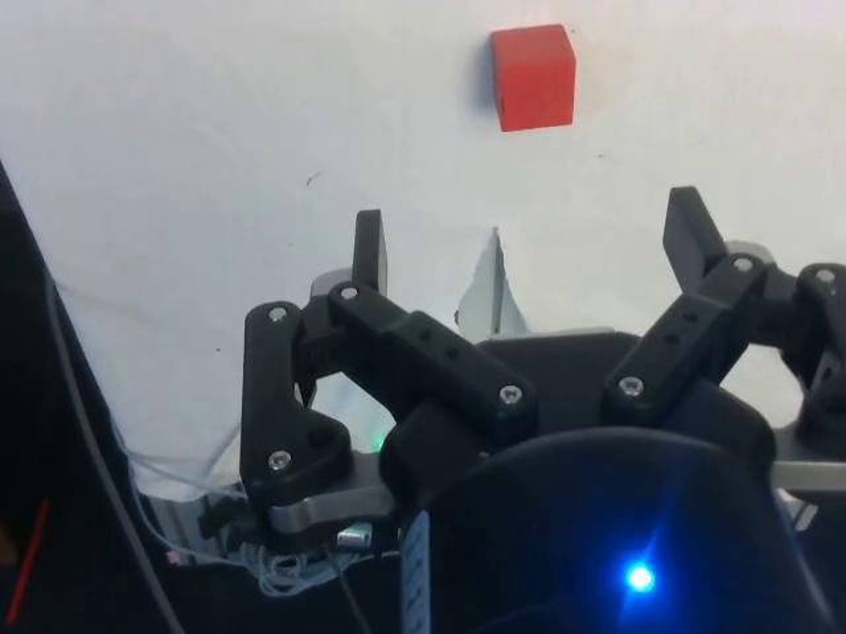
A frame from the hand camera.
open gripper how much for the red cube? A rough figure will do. Maybe 50 mm.
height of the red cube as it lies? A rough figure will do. It's 56 mm tall.
